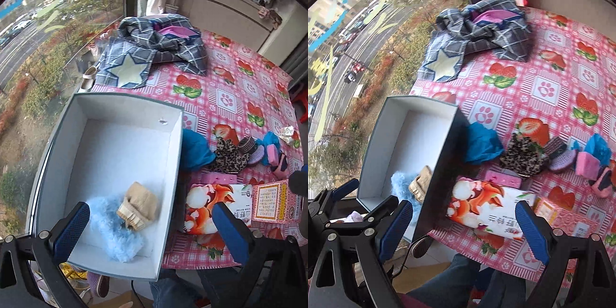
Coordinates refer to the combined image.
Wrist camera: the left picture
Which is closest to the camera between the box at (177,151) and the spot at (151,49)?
the box at (177,151)
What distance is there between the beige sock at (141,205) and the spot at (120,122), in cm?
18.7 centimeters
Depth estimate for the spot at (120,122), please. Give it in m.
0.317 meters
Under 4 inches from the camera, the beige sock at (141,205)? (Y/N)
N
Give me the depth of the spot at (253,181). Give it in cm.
31.6 centimeters
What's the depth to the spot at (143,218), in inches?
9.1 inches
